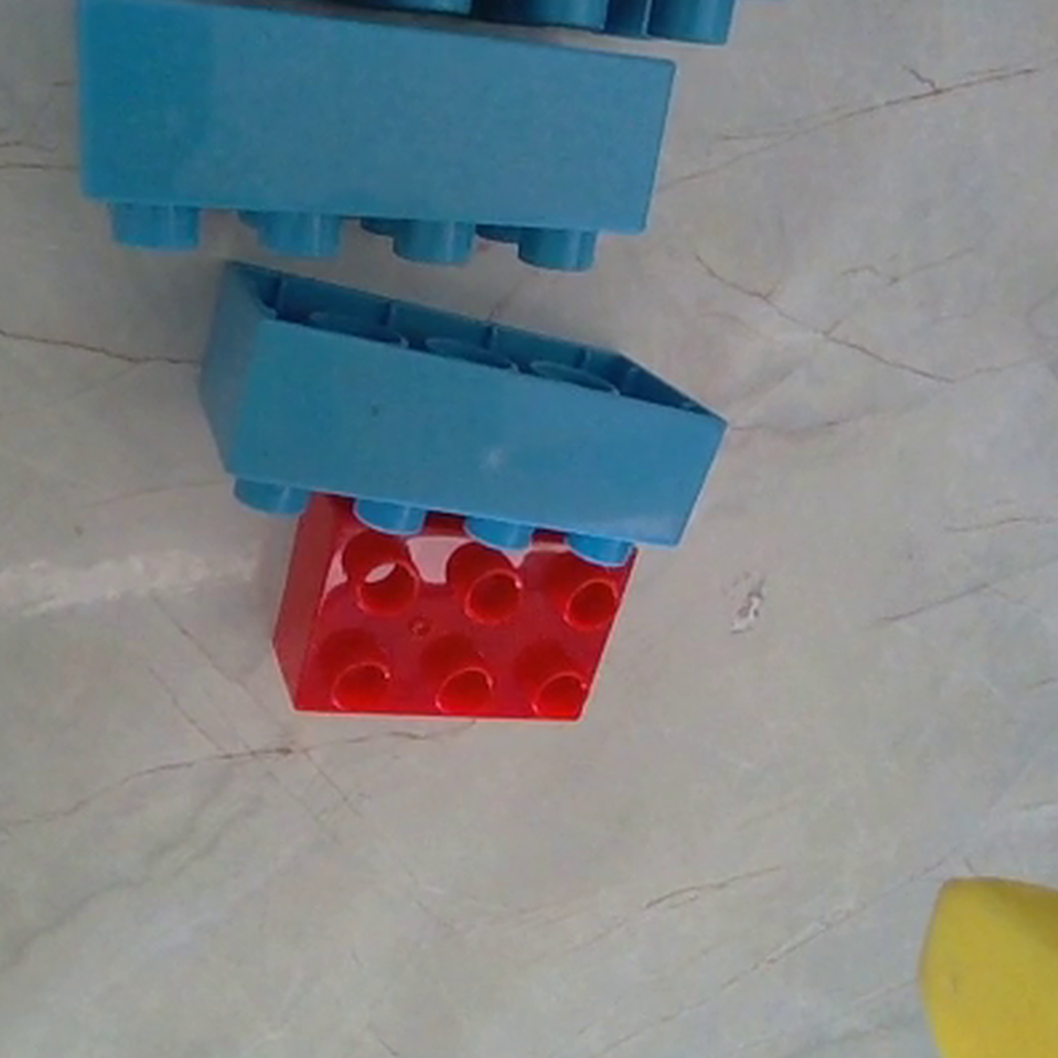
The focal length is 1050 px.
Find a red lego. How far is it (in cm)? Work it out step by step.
Location: (458, 610)
Edge pixels: (282, 598), (601, 654)
Size in pixels = sqrt((601 - 282)^2 + (654 - 598)^2) = 324 px
Actual size ≈ 5.0 cm
Distance = focal length * actual size / size in pixels = 1050 * 5.0 / 324 = 16.2 cm
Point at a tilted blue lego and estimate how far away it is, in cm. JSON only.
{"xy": [458, 410], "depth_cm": 12.6}
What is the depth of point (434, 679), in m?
0.15
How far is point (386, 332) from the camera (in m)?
0.14
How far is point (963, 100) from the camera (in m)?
0.16
